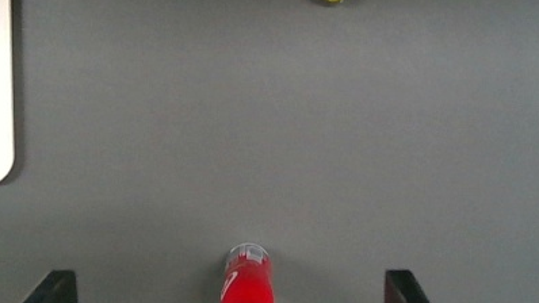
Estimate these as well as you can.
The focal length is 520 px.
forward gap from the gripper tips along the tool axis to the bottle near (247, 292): 30.7 centimeters.
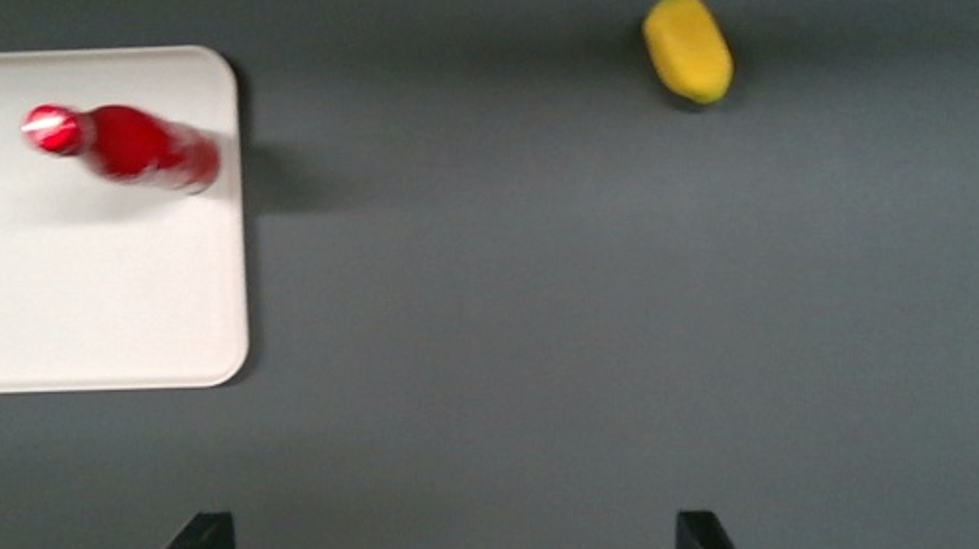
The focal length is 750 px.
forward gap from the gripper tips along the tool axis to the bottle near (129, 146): 31.8 centimeters.
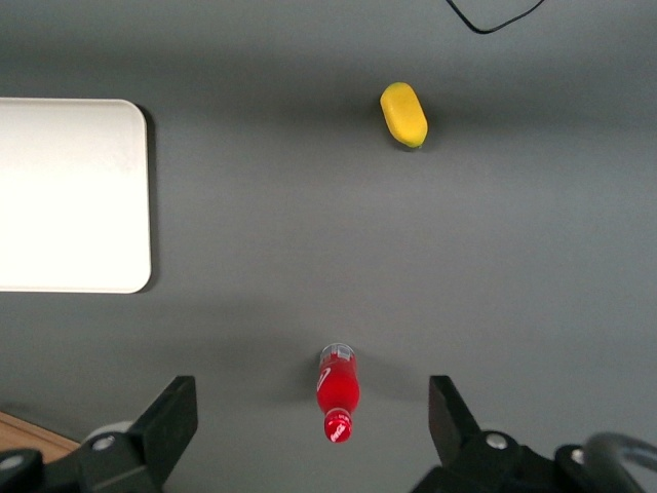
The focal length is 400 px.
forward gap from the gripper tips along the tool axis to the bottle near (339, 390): 27.3 centimeters.
